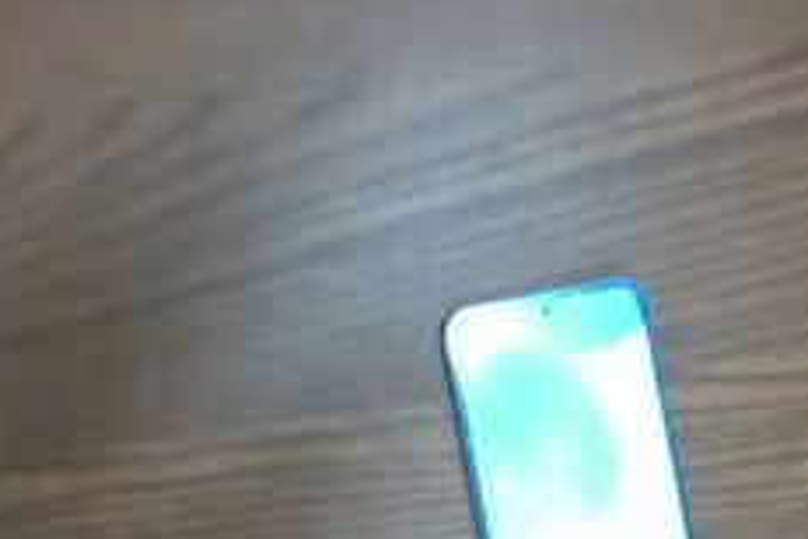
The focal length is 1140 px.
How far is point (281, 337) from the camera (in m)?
0.41
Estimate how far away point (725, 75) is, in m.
0.45
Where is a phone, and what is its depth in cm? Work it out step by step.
Pixel: (550, 355)
Edge pixels: (482, 534), (684, 494)
Size in the image = √((684 - 482)² + (534 - 494)²) = 206 px
Physical size ≈ 7.5 cm
Distance from the camera = focal length × physical size / size in the image = 1140 × 7.5 / 206 = 41.5 cm
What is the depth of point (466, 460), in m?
0.41
